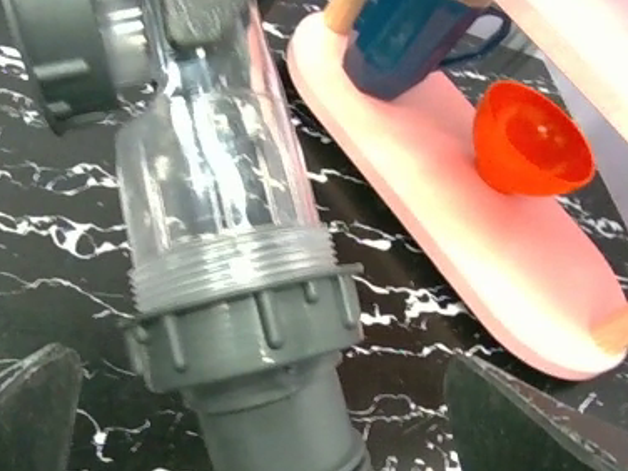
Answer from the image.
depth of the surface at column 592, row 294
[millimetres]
561
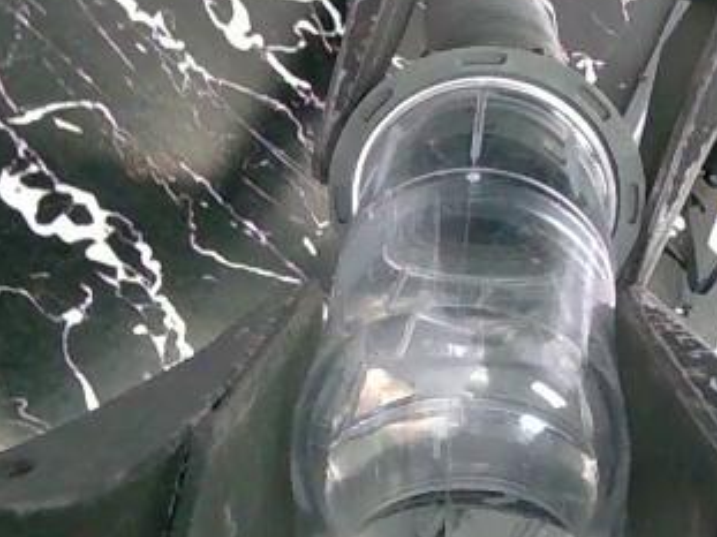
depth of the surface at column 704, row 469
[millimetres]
91
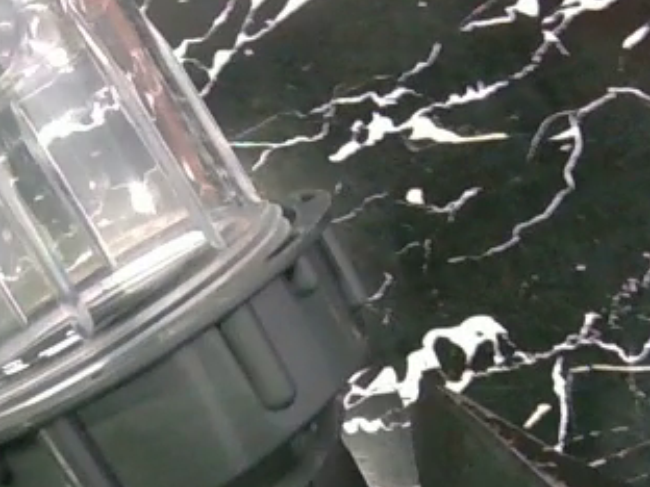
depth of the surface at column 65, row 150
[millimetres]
89
